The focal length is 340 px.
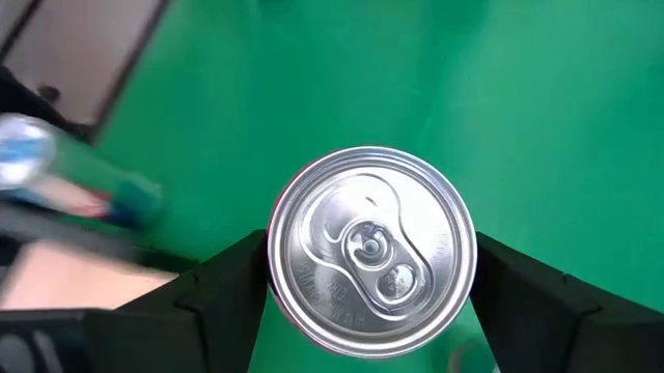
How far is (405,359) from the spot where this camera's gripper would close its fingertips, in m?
0.207

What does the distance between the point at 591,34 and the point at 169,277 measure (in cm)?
49.3

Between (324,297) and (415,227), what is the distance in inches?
1.21

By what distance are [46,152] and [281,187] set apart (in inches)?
7.12

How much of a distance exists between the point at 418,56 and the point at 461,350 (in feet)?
0.991

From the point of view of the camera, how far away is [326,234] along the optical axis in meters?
0.091

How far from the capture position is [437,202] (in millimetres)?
92

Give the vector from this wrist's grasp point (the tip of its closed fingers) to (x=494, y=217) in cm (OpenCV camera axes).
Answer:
(13.8, 0.8, 20.0)

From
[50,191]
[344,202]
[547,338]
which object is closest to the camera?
[547,338]

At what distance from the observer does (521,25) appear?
0.381 m

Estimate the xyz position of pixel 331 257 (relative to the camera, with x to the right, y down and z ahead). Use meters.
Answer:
(-0.001, 0.019, 0.090)

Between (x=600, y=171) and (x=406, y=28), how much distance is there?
254 millimetres

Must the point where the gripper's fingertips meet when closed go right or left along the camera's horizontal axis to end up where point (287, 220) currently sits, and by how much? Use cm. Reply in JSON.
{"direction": "left", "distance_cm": 2.3}

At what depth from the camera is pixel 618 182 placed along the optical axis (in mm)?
311

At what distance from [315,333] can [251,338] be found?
0.060 feet

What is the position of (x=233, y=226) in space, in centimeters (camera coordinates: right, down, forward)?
(-9.6, 3.7, 32.3)

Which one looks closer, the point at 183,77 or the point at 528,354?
the point at 528,354

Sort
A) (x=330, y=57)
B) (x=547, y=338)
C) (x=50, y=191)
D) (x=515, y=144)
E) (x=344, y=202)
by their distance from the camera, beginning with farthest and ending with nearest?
(x=330, y=57) → (x=515, y=144) → (x=50, y=191) → (x=344, y=202) → (x=547, y=338)

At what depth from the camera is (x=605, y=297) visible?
0.064m

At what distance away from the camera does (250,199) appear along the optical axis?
0.332m

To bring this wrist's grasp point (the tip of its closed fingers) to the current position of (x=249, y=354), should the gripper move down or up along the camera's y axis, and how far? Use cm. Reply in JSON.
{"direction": "down", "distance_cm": 2.6}

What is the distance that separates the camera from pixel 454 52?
37.7cm

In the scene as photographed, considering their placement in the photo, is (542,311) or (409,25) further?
(409,25)

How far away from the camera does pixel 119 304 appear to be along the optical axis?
0.875ft

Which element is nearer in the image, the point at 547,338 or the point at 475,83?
the point at 547,338

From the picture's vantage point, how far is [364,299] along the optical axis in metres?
0.088

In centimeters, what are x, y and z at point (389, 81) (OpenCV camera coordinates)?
(6.2, -11.9, 37.1)
